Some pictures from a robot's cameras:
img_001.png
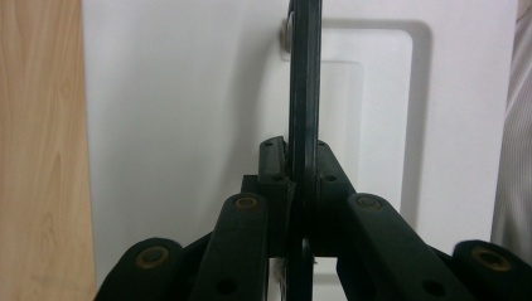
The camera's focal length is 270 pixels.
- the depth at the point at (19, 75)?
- 30.7 centimetres.
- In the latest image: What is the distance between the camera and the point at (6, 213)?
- 32.2 centimetres.
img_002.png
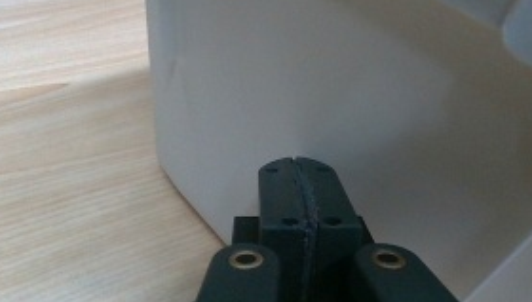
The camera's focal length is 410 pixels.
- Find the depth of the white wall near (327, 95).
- 9.3 centimetres.
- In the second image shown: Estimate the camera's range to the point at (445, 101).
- 7.5 centimetres.
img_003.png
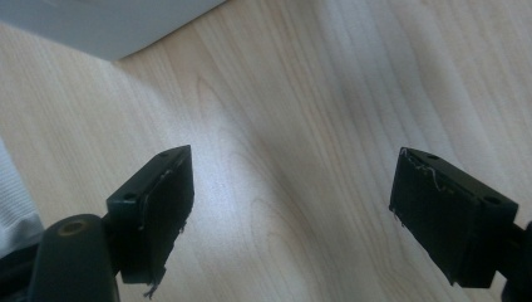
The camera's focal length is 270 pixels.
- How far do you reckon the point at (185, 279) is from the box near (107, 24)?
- 14.2 centimetres.
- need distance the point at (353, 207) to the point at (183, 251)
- 10.3 centimetres.
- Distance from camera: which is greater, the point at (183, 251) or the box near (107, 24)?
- The point at (183, 251).
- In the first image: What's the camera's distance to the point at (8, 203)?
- 32.1 centimetres.
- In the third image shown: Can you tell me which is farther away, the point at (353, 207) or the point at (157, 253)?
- The point at (353, 207).
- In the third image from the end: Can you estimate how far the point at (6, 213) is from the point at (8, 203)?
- 1.2 centimetres.
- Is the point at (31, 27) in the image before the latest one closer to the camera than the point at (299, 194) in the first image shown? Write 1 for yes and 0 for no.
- 0
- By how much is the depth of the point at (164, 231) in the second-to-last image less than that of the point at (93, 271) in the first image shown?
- 16.3 centimetres.
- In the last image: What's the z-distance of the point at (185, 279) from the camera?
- 16.4 centimetres.
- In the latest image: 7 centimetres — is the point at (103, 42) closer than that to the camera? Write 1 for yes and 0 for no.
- 0
